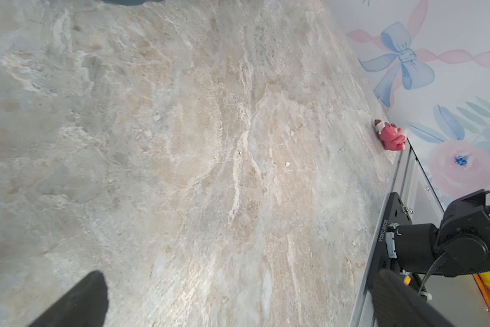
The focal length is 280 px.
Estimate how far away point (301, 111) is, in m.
0.38
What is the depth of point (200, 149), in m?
0.25
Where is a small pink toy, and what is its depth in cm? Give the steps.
Pixel: (390, 135)
Endpoints: (382, 120), (400, 151)
Span in pixels = √((400 - 382)² + (151 - 120)²) = 36 px
Actual span ≈ 6.5 cm
Depth = focal length · actual span / span in pixels = 280 · 6.5 / 36 = 50.6 cm
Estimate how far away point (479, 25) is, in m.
0.51
